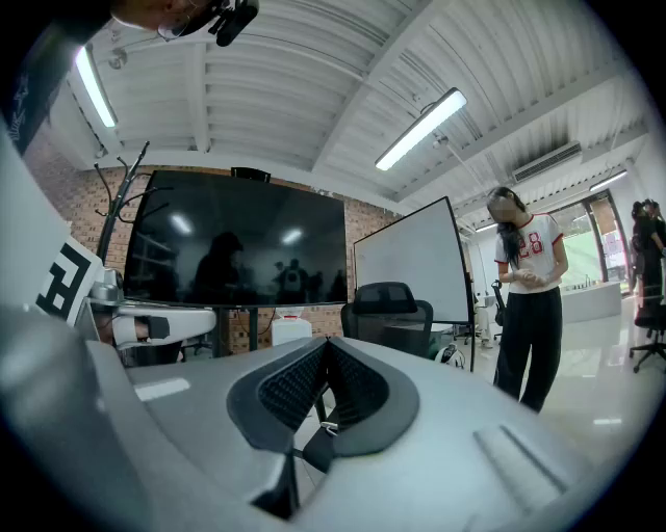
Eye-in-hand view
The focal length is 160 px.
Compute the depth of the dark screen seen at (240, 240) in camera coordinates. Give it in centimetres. 67.5 cm
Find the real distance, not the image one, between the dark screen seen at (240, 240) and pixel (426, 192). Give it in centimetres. 297.9 cm
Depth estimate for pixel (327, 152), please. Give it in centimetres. 158.0 cm
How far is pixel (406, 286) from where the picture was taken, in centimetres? 73.7 cm
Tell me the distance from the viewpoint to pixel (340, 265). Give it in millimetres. 915 mm
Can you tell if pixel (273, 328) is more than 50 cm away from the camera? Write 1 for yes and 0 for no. 1
